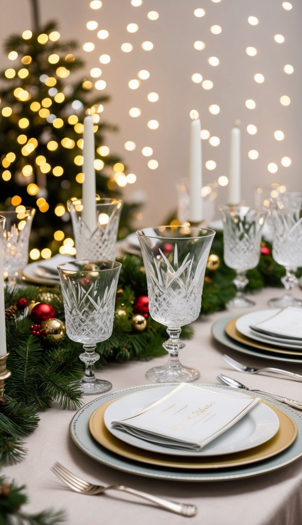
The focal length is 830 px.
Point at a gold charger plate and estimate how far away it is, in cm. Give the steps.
Pixel: (196, 463)
Endpoints: (92, 435), (288, 446)
Span in pixels = sqrt((288 - 92)^2 + (446 - 435)^2) = 196 px
Actual span ≈ 24.6 cm
Distance from the camera = focal length * actual span / span in pixels = 830 * 24.6 / 196 = 104.2 cm
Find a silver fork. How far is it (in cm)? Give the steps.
Pixel: (100, 490)
Endpoints: (51, 470), (196, 512)
Span in pixels = sqrt((196 - 51)^2 + (512 - 470)^2) = 151 px
Actual span ≈ 17.9 cm
Distance from the camera = focal length * actual span / span in pixels = 830 * 17.9 / 151 = 98.4 cm
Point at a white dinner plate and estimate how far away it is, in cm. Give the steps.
Pixel: (221, 445)
Endpoints: (104, 417), (273, 434)
Span in pixels = sqrt((273 - 104)^2 + (434 - 417)^2) = 170 px
Actual span ≈ 22.3 cm
Distance from the camera = focal length * actual span / span in pixels = 830 * 22.3 / 170 = 108.9 cm
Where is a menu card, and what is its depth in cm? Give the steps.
Pixel: (188, 417)
Endpoints: (112, 428), (259, 399)
Span in pixels = sqrt((259 - 112)^2 + (428 - 399)^2) = 150 px
Actual span ≈ 19.6 cm
Distance from the camera = focal length * actual span / span in pixels = 830 * 19.6 / 150 = 108.5 cm
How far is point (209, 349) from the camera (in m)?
1.508
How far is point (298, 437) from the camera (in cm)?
108.0
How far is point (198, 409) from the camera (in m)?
1.109
